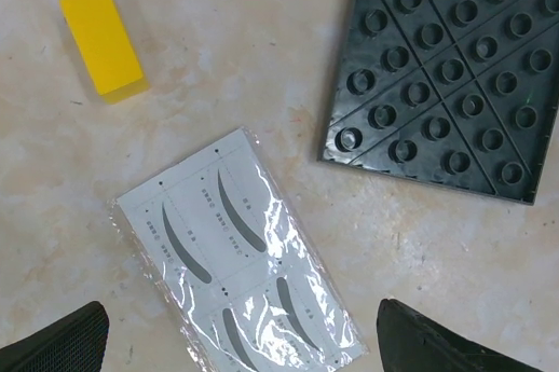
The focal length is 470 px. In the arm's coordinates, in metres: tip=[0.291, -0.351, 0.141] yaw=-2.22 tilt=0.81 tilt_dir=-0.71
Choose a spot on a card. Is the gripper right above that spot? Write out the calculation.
Card: pixel (241, 267)
Spot straight below the gripper: (227, 272)
Error right in the picture: about 0.007 m
Error up in the picture: about 0.002 m
Picture right, in the arm's axes = (cos(yaw), sin(yaw)) = (cos(-2.22), sin(-2.22)) = (-0.605, -0.797)
Picture up, in the arm's axes = (-sin(yaw), cos(yaw)) = (0.797, -0.605)
Move = error right * picture right + error up * picture up = 0.007 * (-0.605, -0.797) + 0.002 * (0.797, -0.605) = (-0.003, -0.007) m
Goal = tip + move = (0.291, -0.351) + (-0.003, -0.007) = (0.288, -0.358) m
Distance to move = sqrt((-0.003)^2 + (-0.007)^2) = 0.008 m
Lined up (within 0.02 m)? 0.008 < 0.02, so yes
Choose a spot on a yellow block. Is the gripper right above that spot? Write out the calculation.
Yellow block: pixel (100, 41)
Spot straight below the gripper: (227, 272)
Error right in the picture: about -0.064 m
Error up in the picture: about 0.117 m
Picture right, in the arm's axes = (cos(yaw), sin(yaw)) = (cos(-2.22), sin(-2.22)) = (-0.605, -0.797)
Picture up, in the arm's axes = (-sin(yaw), cos(yaw)) = (0.797, -0.605)
Move = error right * picture right + error up * picture up = -0.064 * (-0.605, -0.797) + 0.117 * (0.797, -0.605) = (0.132, -0.020) m
Goal = tip + move = (0.291, -0.351) + (0.132, -0.020) = (0.423, -0.371) m
Distance to move = sqrt(0.132^2 + (-0.020)^2) = 0.134 m
Lined up (within 0.02 m)? 0.134 >= 0.02, so no
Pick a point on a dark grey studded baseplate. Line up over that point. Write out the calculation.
Dark grey studded baseplate: pixel (457, 84)
Spot straight below the gripper: (227, 272)
Error right in the picture: about 0.130 m
Error up in the picture: about 0.107 m
Picture right, in the arm's axes = (cos(yaw), sin(yaw)) = (cos(-2.22), sin(-2.22)) = (-0.605, -0.797)
Picture up, in the arm's axes = (-sin(yaw), cos(yaw)) = (0.797, -0.605)
Move = error right * picture right + error up * picture up = 0.130 * (-0.605, -0.797) + 0.107 * (0.797, -0.605) = (0.007, -0.168) m
Goal = tip + move = (0.291, -0.351) + (0.007, -0.168) = (0.298, -0.519) m
Distance to move = sqrt(0.007^2 + (-0.168)^2) = 0.168 m
Lined up already (within 0.02 m)? 0.168 >= 0.02, so no
